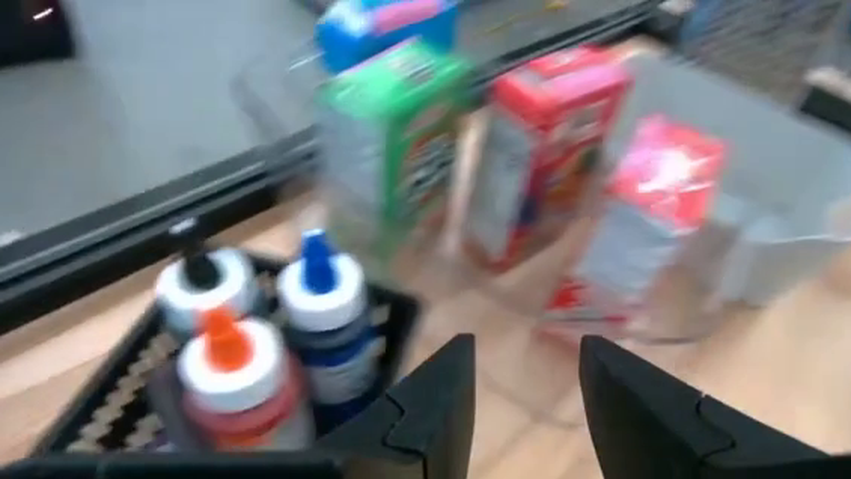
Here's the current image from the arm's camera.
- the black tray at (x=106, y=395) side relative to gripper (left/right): Left.
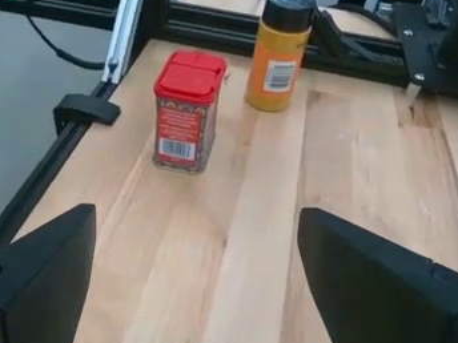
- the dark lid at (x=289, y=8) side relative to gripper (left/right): Right.
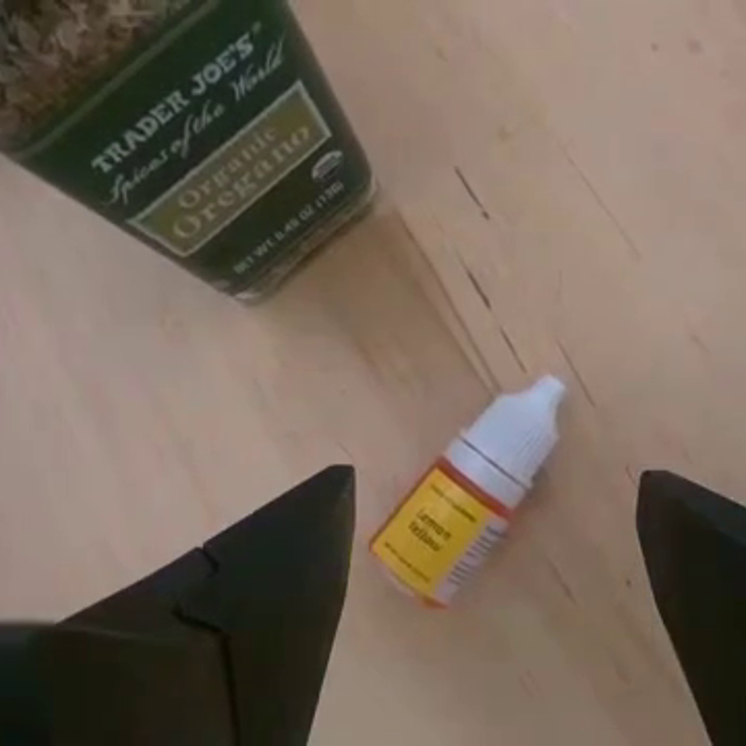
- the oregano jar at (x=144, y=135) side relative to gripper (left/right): Left.
